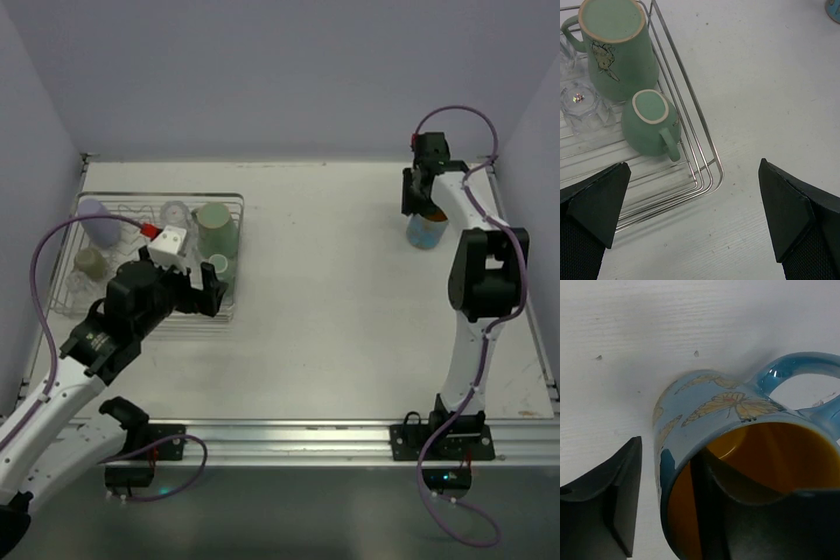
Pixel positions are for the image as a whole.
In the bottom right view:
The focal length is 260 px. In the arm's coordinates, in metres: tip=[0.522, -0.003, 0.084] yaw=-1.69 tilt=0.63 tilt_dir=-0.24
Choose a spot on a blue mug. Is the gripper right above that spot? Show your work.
Blue mug: at (715, 409)
Going straight down, the gripper lands at: (664, 437)
Offset right in the image ~ 0.024 m
Offset up in the image ~ 0.021 m
Image right, in the arm's axes = (cos(yaw), sin(yaw)) = (cos(-1.69), sin(-1.69)) = (-0.119, -0.993)
Image up, in the arm's axes = (-sin(yaw), cos(yaw)) = (0.993, -0.119)
Move = offset right * image right + offset up * image up = 0.024 * (-0.119, -0.993) + 0.021 * (0.993, -0.119) = (0.018, -0.026) m
New position = tip + move = (0.522, -0.003) + (0.018, -0.026) = (0.540, -0.029) m
Length of the move = sqrt(0.018**2 + (-0.026)**2) = 0.032 m
Lined up (within 0.02 m)? 0.032 >= 0.02, so no
